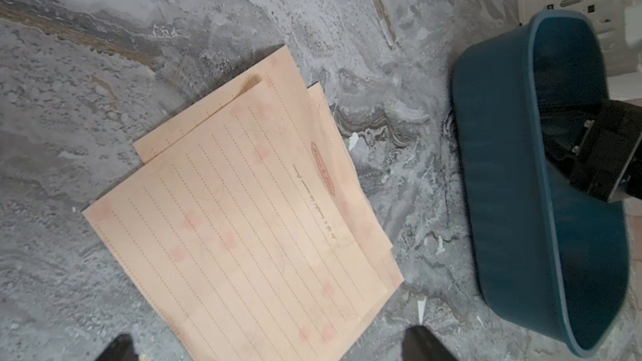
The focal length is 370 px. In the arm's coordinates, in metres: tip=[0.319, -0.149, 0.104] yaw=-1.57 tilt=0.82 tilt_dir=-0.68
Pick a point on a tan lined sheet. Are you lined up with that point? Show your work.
Tan lined sheet: at (231, 241)
Going straight down, the gripper lands at: (160, 275)
Error right in the image ≈ 0.035 m
Error up in the image ≈ 0.011 m
Image right, in the arm's axes = (cos(yaw), sin(yaw)) = (cos(-1.57), sin(-1.57)) = (0.001, -1.000)
Image up, in the arm's axes = (-sin(yaw), cos(yaw)) = (1.000, 0.001)
Move = error right * image right + error up * image up = 0.035 * (0.001, -1.000) + 0.011 * (1.000, 0.001) = (0.011, -0.035) m
Goal = tip + move = (0.319, -0.149) + (0.011, -0.035) = (0.330, -0.184) m
Distance to move = sqrt(0.011^2 + (-0.035)^2) = 0.037 m
Lined up (within 0.02 m)? 0.037 >= 0.02, so no
